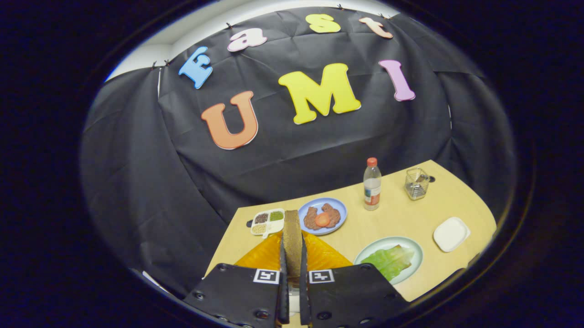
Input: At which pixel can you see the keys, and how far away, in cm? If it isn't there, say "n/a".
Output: n/a
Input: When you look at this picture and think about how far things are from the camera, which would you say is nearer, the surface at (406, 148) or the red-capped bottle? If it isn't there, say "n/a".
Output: The red-capped bottle is closer to the camera.
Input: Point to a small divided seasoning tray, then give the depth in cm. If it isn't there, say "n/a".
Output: (268, 221), 60.0 centimeters
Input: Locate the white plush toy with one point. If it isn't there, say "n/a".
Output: n/a
